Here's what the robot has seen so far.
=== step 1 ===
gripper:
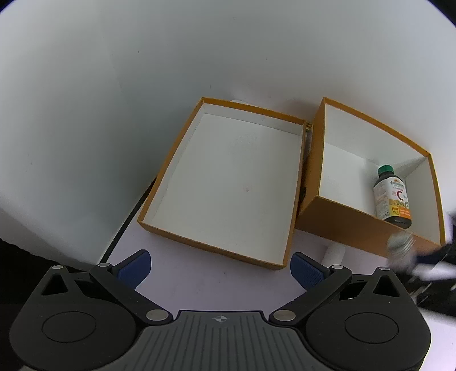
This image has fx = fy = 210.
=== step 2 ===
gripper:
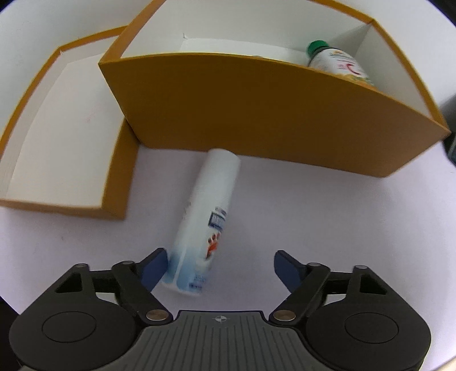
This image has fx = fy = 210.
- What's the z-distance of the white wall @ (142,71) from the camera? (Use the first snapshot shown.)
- approx. 532 millimetres
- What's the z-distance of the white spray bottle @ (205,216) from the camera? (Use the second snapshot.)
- approx. 169 millimetres
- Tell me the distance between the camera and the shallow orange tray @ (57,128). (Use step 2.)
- approx. 234 millimetres
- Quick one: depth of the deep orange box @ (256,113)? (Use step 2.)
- approx. 157 millimetres
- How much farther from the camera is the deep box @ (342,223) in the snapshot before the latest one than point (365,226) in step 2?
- 87 millimetres
